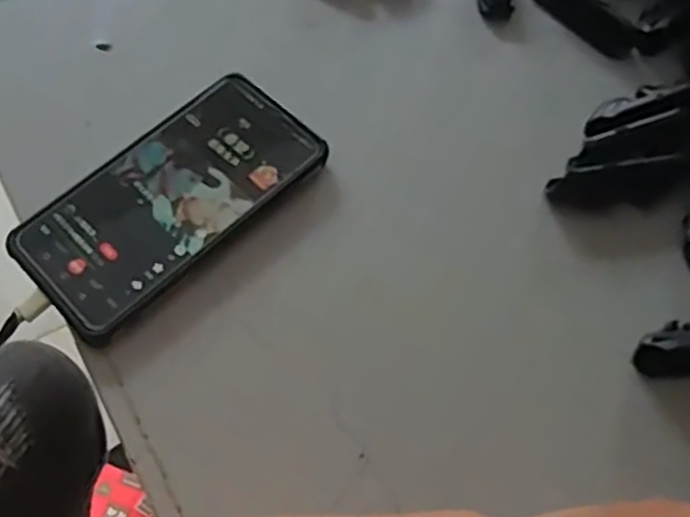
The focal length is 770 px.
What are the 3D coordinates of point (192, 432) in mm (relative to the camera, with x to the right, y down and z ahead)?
(-72, 82, 362)

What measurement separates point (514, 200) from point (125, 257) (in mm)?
215

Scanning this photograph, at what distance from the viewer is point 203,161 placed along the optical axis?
0.413 metres

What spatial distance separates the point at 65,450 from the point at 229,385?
0.140 metres

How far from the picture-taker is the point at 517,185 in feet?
1.497

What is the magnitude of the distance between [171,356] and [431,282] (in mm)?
141

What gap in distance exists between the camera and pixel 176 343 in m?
0.376

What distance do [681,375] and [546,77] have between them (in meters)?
0.186

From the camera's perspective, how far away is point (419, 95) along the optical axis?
475 mm

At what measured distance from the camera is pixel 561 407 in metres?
0.400

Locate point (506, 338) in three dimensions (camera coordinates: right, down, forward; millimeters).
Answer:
(76, 39, 413)

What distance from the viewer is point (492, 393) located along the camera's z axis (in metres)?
0.399

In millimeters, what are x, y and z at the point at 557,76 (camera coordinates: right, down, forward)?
(123, -111, 496)

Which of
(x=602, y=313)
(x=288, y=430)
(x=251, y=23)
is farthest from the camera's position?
(x=251, y=23)

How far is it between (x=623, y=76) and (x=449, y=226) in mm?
156

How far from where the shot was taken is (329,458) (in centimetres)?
36.9

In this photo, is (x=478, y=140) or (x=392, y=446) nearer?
(x=392, y=446)

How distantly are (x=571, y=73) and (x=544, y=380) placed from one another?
19.8cm

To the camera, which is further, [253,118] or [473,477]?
[253,118]

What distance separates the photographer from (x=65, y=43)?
448 millimetres

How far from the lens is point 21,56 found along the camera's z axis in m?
0.436

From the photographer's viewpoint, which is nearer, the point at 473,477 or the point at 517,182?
the point at 473,477

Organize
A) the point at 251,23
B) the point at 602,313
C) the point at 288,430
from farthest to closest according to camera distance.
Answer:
1. the point at 251,23
2. the point at 602,313
3. the point at 288,430
